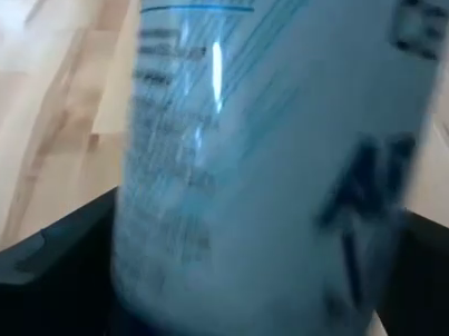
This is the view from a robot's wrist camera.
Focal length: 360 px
Q1. how far from the tall can at [289, 48] are the gripper tips right now
Answer in a sentence.
A1. From the fingertips, the distance to the tall can at [289, 48] comes to 6.2 centimetres.

